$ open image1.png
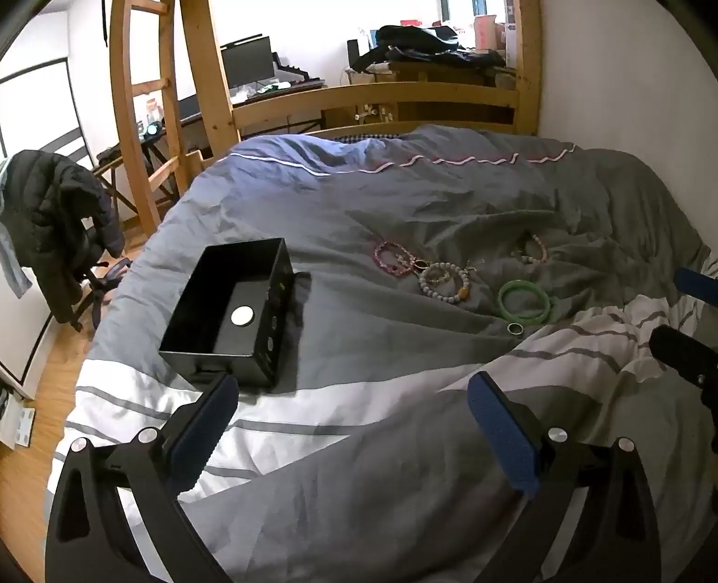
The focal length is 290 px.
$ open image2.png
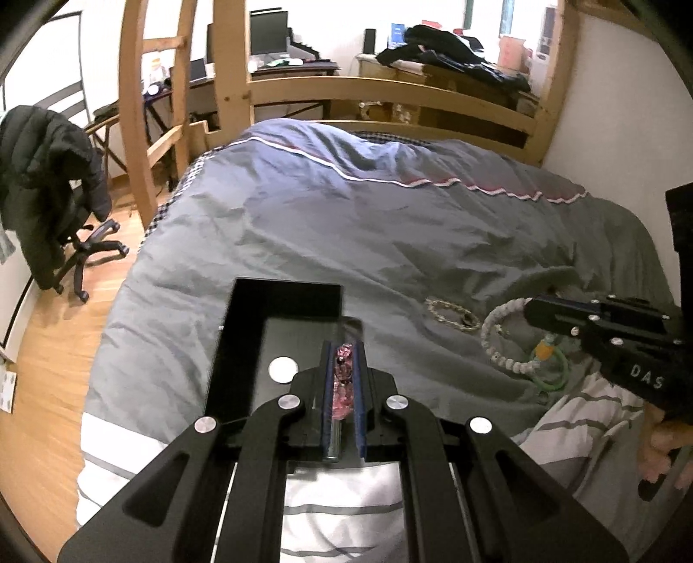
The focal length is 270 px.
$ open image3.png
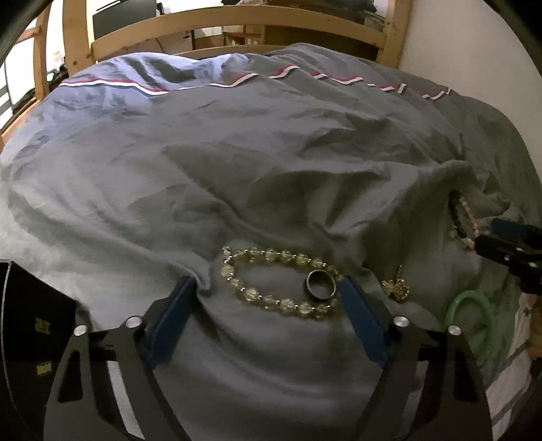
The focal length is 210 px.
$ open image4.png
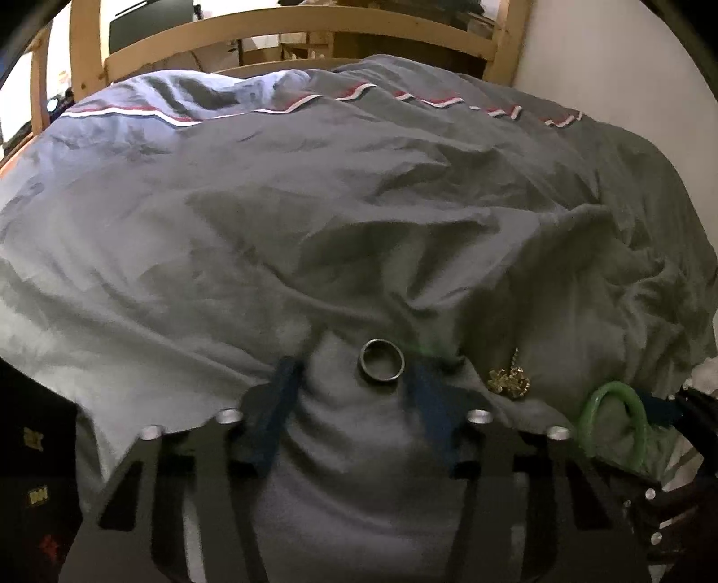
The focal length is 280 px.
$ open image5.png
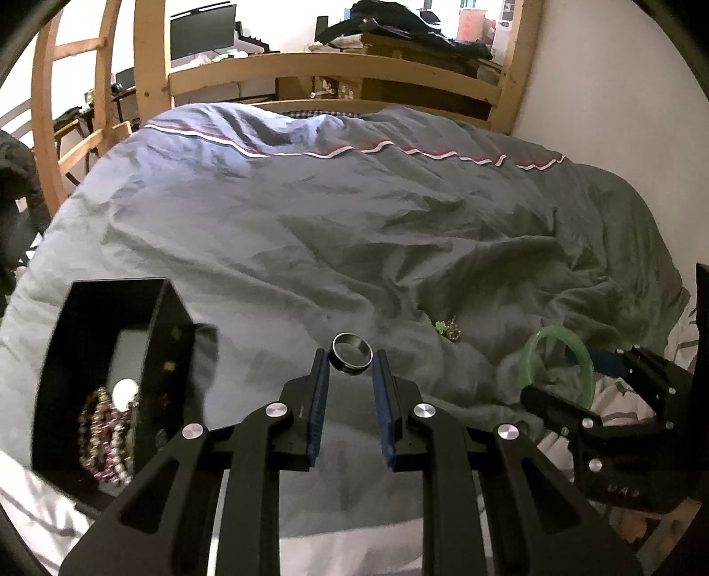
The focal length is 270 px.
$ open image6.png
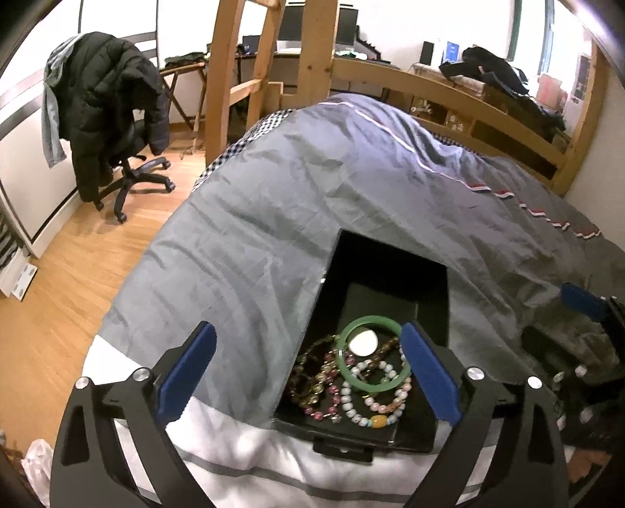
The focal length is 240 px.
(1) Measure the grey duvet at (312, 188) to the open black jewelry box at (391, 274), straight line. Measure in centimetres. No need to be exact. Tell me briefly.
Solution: approx 14 centimetres
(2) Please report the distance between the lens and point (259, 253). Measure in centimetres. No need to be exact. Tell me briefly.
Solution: 24 centimetres from the camera.
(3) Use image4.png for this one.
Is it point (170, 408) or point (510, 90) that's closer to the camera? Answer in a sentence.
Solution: Point (170, 408) is closer.
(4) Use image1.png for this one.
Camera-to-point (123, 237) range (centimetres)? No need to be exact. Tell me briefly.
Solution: 110 centimetres from the camera.
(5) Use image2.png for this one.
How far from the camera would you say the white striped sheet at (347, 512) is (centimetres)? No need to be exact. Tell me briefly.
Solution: Around 18 centimetres.
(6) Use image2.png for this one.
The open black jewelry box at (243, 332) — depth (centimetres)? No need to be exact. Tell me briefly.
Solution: Approximately 28 centimetres.
